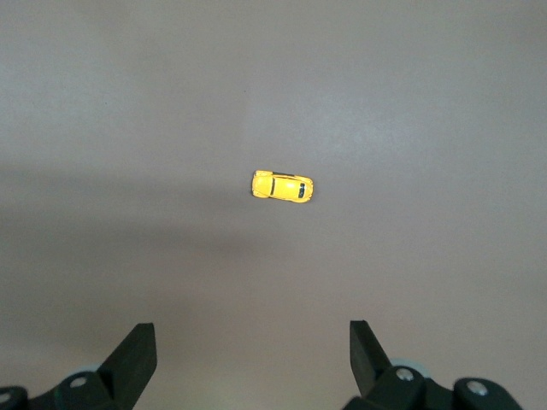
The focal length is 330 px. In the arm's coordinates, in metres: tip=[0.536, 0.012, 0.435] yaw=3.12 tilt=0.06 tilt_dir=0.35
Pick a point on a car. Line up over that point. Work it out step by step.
Car: pixel (281, 184)
Going straight down, the gripper lands at: (281, 205)
Error right in the image ≈ 0.001 m
Error up in the image ≈ 0.040 m
Image right, in the arm's axes = (cos(yaw), sin(yaw)) = (cos(3.12), sin(3.12)) = (-1.000, 0.022)
Image up, in the arm's axes = (-sin(yaw), cos(yaw)) = (-0.022, -1.000)
Move = error right · image right + error up · image up = 0.001 · (-1.000, 0.022) + 0.040 · (-0.022, -1.000) = (-0.002, -0.040) m
Target = tip + move = (0.536, 0.012) + (-0.002, -0.040) = (0.534, -0.028) m
Distance to move = √((-0.002)² + (-0.040)²) = 0.040 m
Lined up already (within 0.02 m)? 0.040 ≥ 0.02, so no
